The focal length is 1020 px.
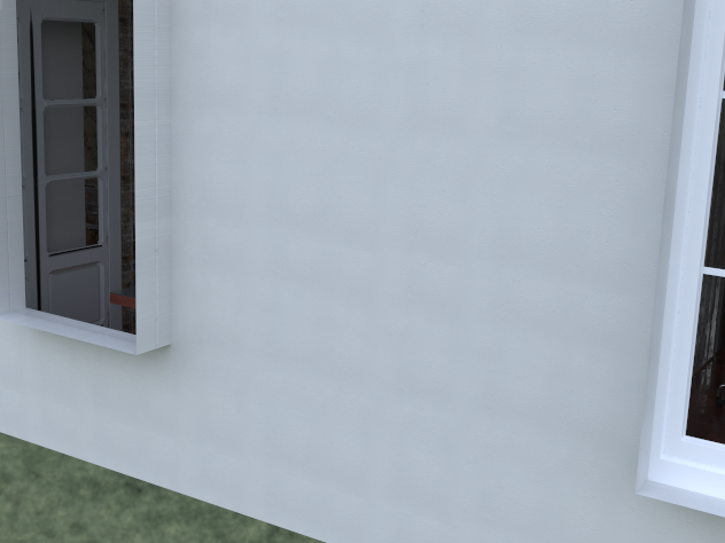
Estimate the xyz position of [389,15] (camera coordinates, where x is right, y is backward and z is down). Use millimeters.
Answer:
(99, -3696, -936)

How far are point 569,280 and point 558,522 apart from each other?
0.91m

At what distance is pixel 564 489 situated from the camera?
3630mm

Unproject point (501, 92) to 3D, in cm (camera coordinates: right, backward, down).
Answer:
(49, -350, -63)

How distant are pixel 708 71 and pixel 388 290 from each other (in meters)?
1.48

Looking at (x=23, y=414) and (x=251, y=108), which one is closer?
(x=251, y=108)

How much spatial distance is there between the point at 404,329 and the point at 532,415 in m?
0.60

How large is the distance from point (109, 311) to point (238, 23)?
292 cm

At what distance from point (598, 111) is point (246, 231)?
1609mm

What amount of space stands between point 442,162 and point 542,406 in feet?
3.13

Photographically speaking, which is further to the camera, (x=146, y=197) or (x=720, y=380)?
(x=720, y=380)

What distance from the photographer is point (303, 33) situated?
392cm

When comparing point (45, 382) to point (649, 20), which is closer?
point (649, 20)

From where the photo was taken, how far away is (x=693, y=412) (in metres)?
5.85

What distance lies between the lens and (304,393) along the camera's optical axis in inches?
166

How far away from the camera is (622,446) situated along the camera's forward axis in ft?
11.4

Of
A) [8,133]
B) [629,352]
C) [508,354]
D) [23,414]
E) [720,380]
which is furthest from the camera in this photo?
[720,380]

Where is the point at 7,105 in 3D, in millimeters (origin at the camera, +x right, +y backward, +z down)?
(-1633, -4821, -767)

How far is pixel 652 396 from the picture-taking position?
320 centimetres

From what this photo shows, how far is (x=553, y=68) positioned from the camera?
3381mm

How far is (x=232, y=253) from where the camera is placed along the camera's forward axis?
4.31 meters

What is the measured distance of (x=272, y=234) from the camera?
164 inches

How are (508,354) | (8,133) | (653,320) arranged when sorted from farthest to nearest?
(8,133), (508,354), (653,320)
